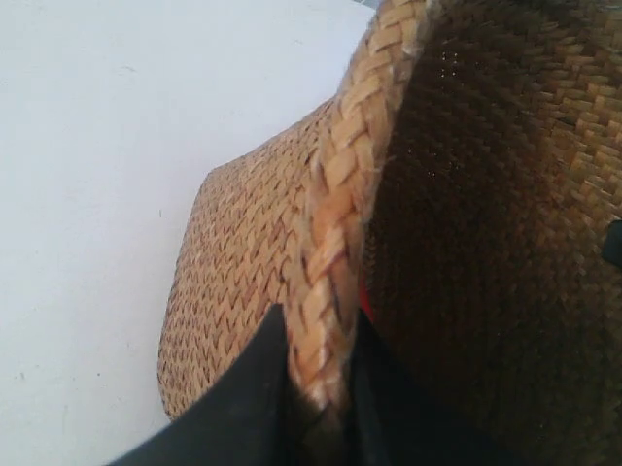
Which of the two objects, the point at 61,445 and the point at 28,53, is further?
the point at 28,53

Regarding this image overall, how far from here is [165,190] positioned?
1.114 ft

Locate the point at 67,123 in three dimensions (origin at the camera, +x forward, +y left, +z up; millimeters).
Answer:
(313, 157, 57)

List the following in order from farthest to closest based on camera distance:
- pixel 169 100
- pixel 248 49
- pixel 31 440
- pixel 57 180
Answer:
pixel 248 49
pixel 169 100
pixel 57 180
pixel 31 440

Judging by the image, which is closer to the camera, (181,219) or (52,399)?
(52,399)

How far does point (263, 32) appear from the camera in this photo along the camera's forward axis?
1.454ft

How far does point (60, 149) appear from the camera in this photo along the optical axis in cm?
30.6

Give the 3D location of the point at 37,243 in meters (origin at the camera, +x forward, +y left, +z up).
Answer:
(0.282, 0.159, -0.019)

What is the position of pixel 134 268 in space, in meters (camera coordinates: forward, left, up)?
(0.311, 0.113, -0.037)

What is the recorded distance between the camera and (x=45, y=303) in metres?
0.28

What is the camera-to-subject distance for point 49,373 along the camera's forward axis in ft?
0.87

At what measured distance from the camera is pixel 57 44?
0.33 m

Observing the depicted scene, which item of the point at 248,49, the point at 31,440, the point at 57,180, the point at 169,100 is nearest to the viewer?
the point at 31,440

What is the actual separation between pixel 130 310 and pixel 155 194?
8.1 cm

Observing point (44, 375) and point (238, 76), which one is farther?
point (238, 76)

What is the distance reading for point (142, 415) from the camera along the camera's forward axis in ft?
0.94

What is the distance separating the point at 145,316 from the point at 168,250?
0.152 ft

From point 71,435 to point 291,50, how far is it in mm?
355

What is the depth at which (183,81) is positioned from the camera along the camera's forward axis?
0.38m

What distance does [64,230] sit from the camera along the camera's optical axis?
29.3 cm

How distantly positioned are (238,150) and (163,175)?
6.9 cm

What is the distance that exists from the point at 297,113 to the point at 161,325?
0.738 ft

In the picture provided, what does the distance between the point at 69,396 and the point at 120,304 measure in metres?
0.06
